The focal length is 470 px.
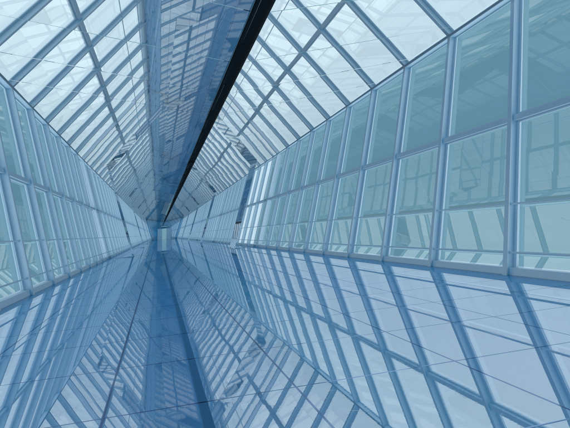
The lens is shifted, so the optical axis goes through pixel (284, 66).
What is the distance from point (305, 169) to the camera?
18.7 metres

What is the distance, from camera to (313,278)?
25.8ft

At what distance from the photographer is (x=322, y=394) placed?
2.49 meters

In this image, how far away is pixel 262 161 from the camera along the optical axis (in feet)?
81.7

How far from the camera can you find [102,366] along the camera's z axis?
3347 millimetres

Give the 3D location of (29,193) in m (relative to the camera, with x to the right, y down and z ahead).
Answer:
(-5.82, 2.87, 10.72)

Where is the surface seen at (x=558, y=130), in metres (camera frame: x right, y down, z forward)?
(26.98, 6.22, 46.47)

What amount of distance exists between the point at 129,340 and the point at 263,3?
4.07 m

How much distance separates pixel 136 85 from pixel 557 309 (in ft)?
27.0

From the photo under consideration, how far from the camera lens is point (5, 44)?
8597 millimetres

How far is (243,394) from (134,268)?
1254 centimetres

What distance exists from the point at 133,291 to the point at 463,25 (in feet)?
25.8

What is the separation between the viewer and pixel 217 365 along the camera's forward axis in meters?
3.15

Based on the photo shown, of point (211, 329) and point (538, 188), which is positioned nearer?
point (211, 329)

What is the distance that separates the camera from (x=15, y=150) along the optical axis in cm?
2367

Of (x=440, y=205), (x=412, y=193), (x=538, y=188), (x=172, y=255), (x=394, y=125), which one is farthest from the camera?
(x=538, y=188)

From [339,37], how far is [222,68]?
2144 millimetres

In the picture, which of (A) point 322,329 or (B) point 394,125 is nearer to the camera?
(A) point 322,329

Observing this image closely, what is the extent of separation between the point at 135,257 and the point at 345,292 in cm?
1806

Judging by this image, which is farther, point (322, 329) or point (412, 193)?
point (412, 193)

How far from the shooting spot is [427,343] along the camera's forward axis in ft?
10.9

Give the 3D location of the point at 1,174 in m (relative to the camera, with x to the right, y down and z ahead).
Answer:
(-5.38, 2.04, 8.94)

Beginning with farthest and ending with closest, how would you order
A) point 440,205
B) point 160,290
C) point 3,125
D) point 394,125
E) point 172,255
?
point 394,125
point 3,125
point 172,255
point 440,205
point 160,290
